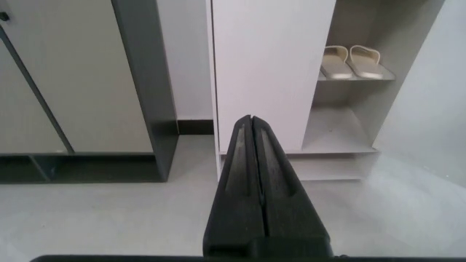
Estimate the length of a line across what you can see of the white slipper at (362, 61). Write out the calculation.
True span ~ 8.0 cm
Endpoints: (349, 59), (379, 65)
Span in pixels = sqrt((379 - 349)**2 + (65 - 59)**2) = 31 px
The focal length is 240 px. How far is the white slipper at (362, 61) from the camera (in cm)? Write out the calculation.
Distance from the camera = focal length * true span / span in pixels = 240 * 8.0 / 31 = 61.9 cm
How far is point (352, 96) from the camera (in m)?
0.852
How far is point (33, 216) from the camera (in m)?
0.730
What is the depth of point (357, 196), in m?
0.758
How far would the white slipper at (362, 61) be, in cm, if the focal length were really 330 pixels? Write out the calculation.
Distance from the camera = focal length * true span / span in pixels = 330 * 8.0 / 31 = 85.2 cm
